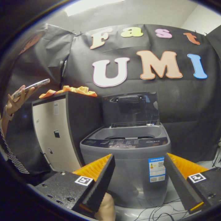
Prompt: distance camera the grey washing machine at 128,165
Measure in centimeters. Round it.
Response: 31 cm.

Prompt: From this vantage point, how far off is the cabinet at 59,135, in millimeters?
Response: 420 mm.

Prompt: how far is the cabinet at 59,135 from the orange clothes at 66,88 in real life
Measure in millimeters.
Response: 244 mm.

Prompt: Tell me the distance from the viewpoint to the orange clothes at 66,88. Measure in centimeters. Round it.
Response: 43 cm.

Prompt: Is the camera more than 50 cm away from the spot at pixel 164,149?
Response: Nope.

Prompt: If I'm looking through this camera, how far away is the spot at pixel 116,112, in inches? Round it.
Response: 25 in.

